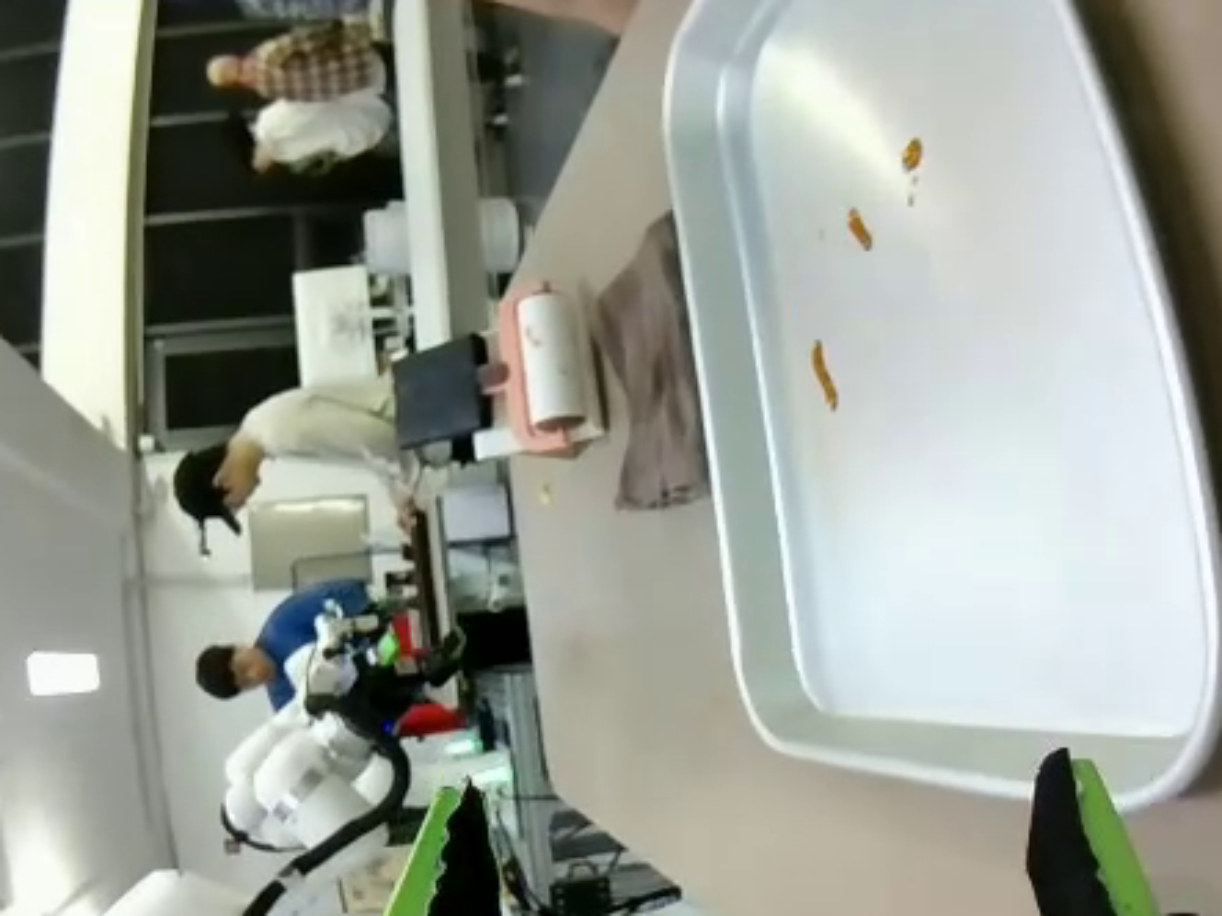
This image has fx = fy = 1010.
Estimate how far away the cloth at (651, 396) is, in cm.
64.8
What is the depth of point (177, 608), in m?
5.961
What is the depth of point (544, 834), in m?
2.381
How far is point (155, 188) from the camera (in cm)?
601.0
